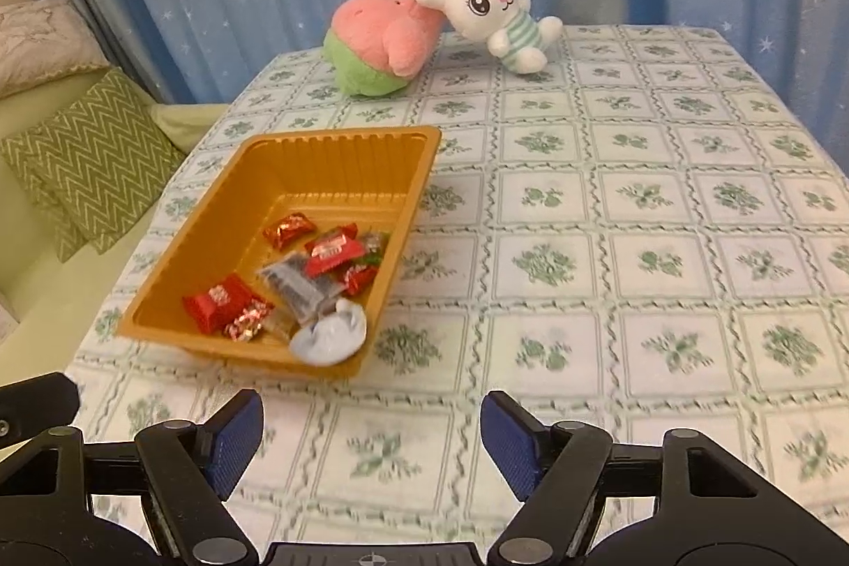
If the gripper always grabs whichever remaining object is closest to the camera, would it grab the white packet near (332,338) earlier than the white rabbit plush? yes
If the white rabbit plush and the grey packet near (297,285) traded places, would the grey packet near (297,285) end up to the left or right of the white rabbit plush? right
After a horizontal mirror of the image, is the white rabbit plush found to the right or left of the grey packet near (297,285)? left
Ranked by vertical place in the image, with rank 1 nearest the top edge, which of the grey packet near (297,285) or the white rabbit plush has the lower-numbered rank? the white rabbit plush
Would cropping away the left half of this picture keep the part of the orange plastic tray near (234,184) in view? no
